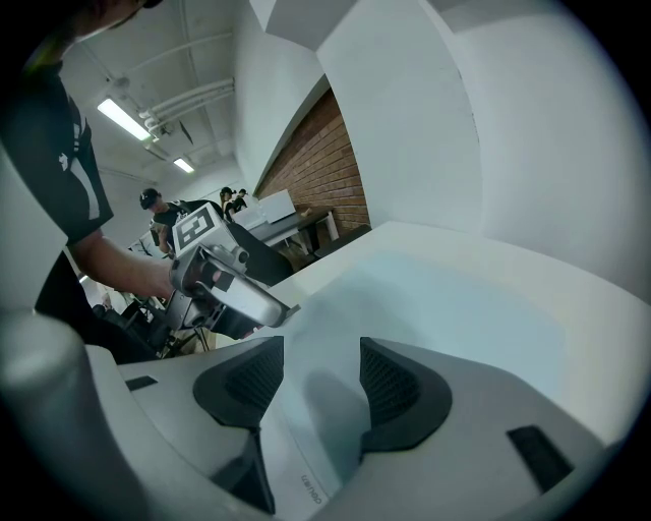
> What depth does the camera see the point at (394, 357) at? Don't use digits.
Six centimetres
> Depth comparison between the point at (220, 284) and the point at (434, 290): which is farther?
The point at (434, 290)
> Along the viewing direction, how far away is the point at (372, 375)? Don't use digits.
Seven centimetres
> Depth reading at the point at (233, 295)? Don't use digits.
Fourteen centimetres
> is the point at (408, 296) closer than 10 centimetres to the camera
No
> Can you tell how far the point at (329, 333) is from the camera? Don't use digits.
Twenty-two centimetres
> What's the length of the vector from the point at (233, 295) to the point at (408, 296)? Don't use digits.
Twenty-four centimetres
